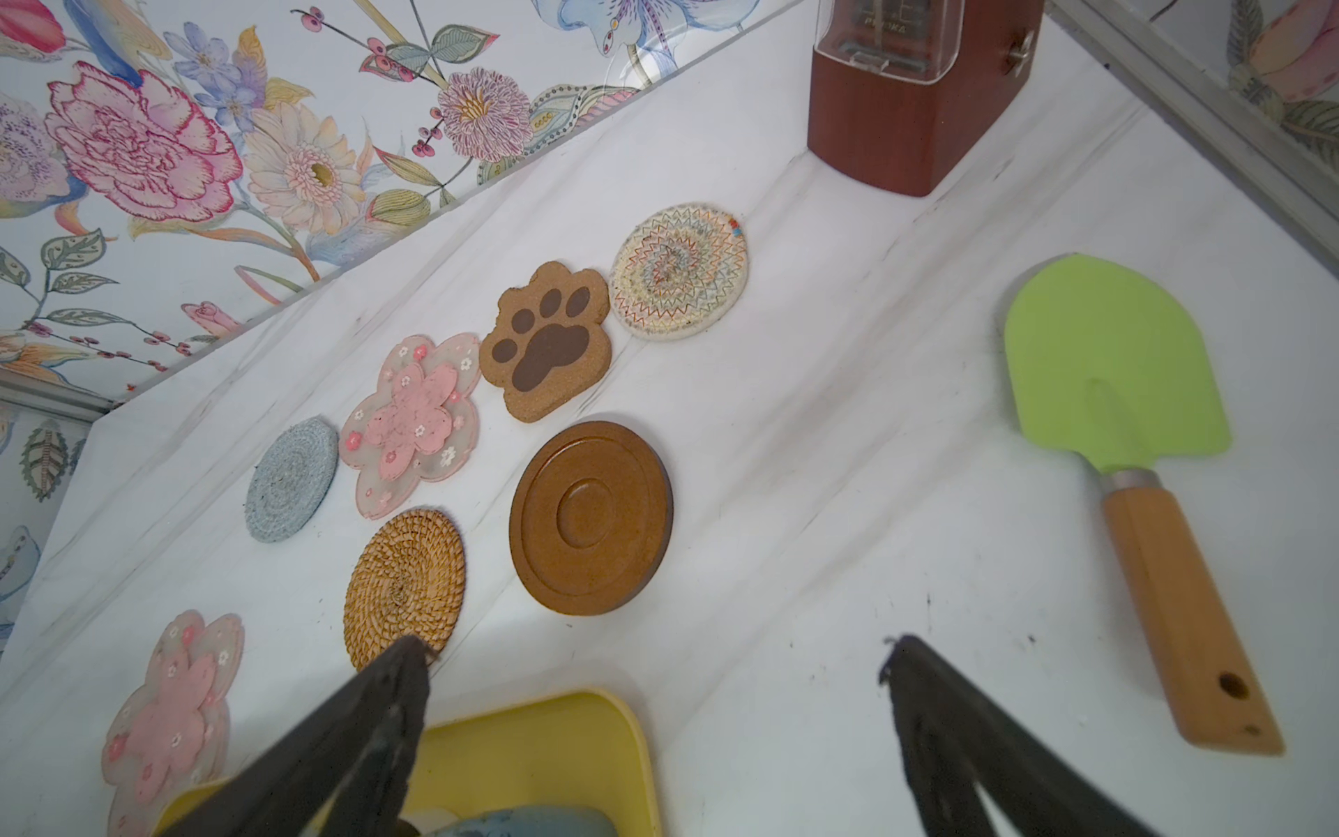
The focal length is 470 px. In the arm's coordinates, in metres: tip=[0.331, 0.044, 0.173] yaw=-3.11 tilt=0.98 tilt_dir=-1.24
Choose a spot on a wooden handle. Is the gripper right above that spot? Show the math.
Wooden handle: pixel (1183, 607)
Going straight down, the gripper lands at: (776, 646)
Gap right in the picture ≈ 0.143 m
Gap up in the picture ≈ 0.011 m
Picture right, in the arm's axes = (cos(yaw), sin(yaw)) = (cos(-3.11), sin(-3.11)) = (-1.000, -0.032)
Picture up, in the arm's axes = (-sin(yaw), cos(yaw)) = (0.032, -1.000)
Move = gap right × picture right + gap up × picture up = 0.143 × (-1.000, -0.032) + 0.011 × (0.032, -1.000) = (-0.143, -0.016) m
Goal = tip + move = (0.331, 0.044) + (-0.143, -0.016) = (0.188, 0.028) m
Length of the move = √((-0.143)² + (-0.016)²) = 0.144 m
Lined up (within 0.02 m)? 0.144 ≥ 0.02, so no
